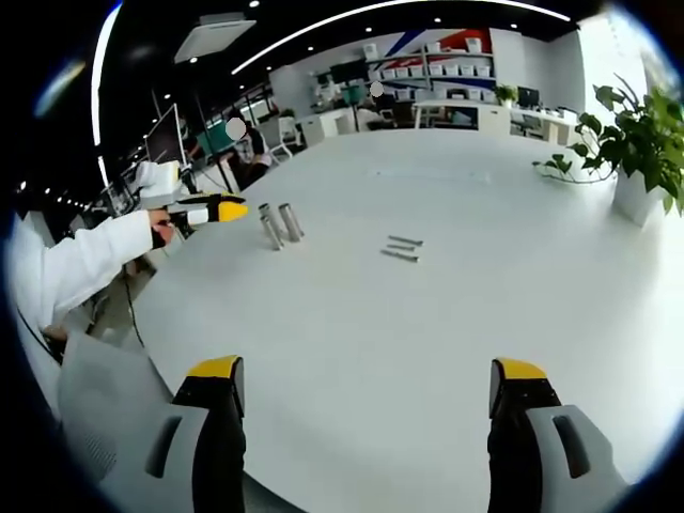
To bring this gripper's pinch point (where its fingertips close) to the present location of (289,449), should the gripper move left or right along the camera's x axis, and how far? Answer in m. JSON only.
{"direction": "left", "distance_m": 0.061}

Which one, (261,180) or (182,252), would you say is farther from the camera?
(261,180)

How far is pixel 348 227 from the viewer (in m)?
0.367

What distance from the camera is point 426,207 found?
366mm

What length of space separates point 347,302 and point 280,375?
10.9 centimetres

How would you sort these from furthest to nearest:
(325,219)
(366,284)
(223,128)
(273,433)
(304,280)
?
(223,128)
(325,219)
(304,280)
(366,284)
(273,433)

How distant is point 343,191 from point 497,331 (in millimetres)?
405

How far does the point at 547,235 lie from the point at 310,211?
0.433 metres

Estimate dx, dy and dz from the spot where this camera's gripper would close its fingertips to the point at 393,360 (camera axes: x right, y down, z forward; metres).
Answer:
(0.031, 0.028, 0.065)

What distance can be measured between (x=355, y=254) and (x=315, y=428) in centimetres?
22.1

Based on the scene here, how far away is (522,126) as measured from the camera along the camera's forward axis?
2.730m

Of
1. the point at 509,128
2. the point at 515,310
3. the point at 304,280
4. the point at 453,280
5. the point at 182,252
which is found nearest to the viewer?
the point at 515,310

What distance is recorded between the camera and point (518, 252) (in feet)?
0.808

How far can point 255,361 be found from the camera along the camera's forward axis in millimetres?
213

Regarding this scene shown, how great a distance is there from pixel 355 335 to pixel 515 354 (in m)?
0.161

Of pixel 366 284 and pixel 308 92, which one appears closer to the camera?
pixel 366 284

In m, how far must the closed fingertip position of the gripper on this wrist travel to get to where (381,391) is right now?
0.069

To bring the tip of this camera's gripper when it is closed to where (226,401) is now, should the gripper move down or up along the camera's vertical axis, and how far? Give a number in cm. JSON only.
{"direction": "up", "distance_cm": 2.0}

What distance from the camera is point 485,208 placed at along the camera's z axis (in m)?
0.332

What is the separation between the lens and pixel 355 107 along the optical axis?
3409 mm

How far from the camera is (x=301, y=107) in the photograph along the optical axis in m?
4.666

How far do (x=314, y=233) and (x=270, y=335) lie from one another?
7.60 inches

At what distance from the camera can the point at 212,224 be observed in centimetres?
54.1

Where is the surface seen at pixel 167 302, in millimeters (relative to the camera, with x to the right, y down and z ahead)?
(-370, 82, 325)

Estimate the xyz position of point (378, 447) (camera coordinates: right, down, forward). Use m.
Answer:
(0.018, 0.146, 0.133)

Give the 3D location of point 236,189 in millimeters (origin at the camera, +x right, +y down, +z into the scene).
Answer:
(-1255, -756, 2076)
